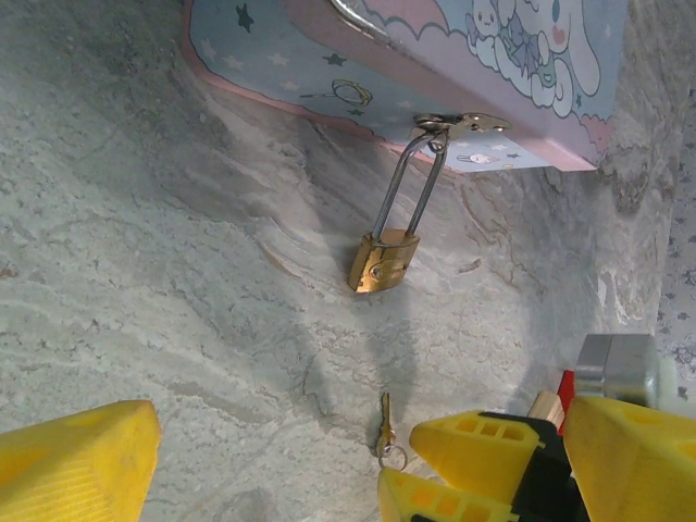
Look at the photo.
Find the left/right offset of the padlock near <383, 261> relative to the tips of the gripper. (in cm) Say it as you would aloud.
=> One centimetre to the right
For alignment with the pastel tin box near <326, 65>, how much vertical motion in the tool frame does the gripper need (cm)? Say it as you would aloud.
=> Seven centimetres up
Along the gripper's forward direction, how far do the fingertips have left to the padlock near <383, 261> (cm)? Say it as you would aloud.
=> Ten centimetres
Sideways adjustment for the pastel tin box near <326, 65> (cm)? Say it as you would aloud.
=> One centimetre to the left
